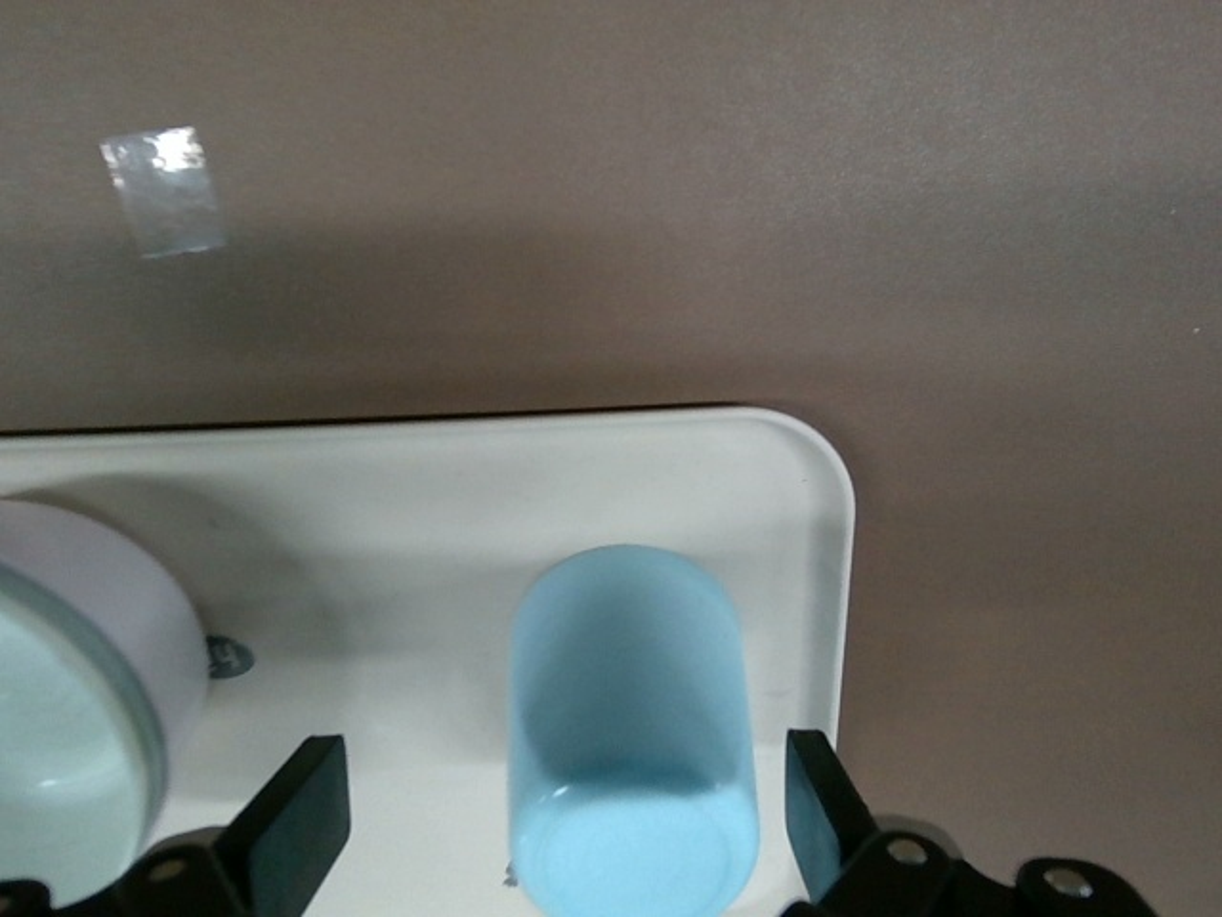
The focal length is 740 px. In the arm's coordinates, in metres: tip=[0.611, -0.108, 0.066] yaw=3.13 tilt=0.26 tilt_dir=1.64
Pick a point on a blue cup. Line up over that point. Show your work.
Blue cup: at (634, 816)
Going straight down, the gripper lands at: (570, 746)
Gap right in the picture ≈ 0.014 m
Gap up in the picture ≈ -0.007 m
Picture right, in the arm's axes = (cos(yaw), sin(yaw)) = (cos(3.13), sin(3.13)) = (-1.000, 0.012)
Picture up, in the arm's axes = (-sin(yaw), cos(yaw)) = (-0.012, -1.000)
Move = gap right × picture right + gap up × picture up = 0.014 × (-1.000, 0.012) + (-0.007) × (-0.012, -1.000) = (-0.014, 0.007) m
New position = tip + move = (0.611, -0.108) + (-0.014, 0.007) = (0.597, -0.101) m
Distance to move = √((-0.014)² + 0.007²) = 0.016 m
Lined up before moving (within 0.02 m)? 0.016 < 0.02, so yes
